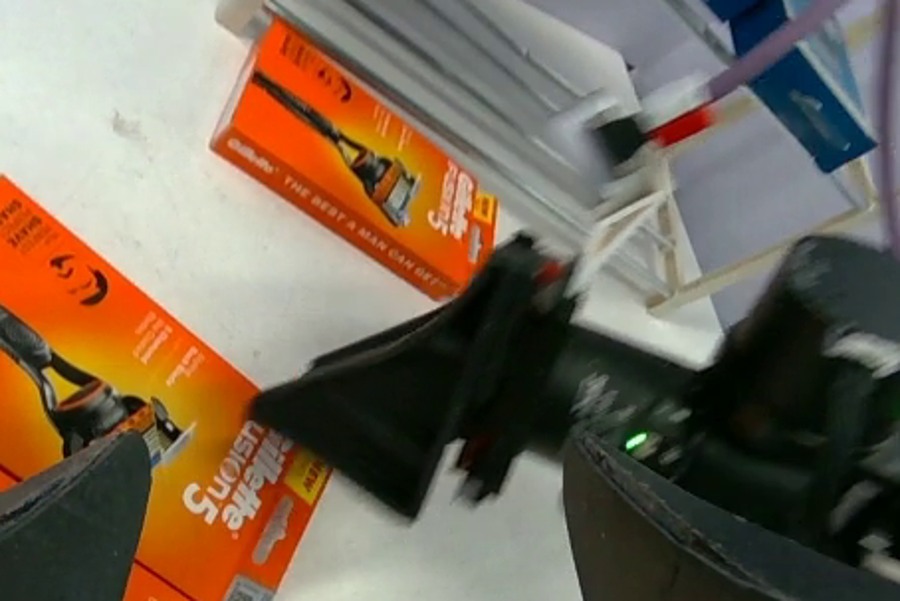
Prompt: Left or right of the gripper: the blue box near (809,90)? Answer in a sentence.
Response: Relative to the end effector, the blue box near (809,90) falls on the right.

Prompt: If we only count the gripper's forward direction, how far is the blue box near (809,90) from the fingertips? Answer in a sentence.
Response: Measured along the approach axis, the fingertips are short of the blue box near (809,90) by 0.332m.

